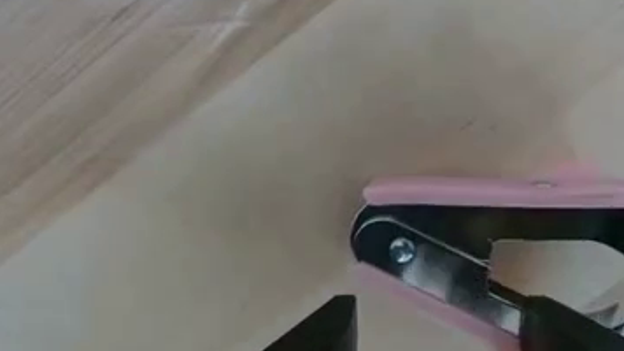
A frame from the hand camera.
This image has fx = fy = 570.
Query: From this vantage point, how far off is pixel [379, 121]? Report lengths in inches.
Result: The camera is 4.4 inches from pixel [379, 121].
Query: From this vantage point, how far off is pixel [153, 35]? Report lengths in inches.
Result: The camera is 4.3 inches from pixel [153, 35].
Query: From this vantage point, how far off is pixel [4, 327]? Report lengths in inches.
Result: The camera is 4.9 inches from pixel [4, 327].
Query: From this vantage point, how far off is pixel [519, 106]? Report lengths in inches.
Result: The camera is 4.3 inches from pixel [519, 106].
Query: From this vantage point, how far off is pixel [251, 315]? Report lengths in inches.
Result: The camera is 4.8 inches from pixel [251, 315].
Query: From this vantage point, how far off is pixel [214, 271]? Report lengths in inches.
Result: The camera is 4.7 inches from pixel [214, 271].
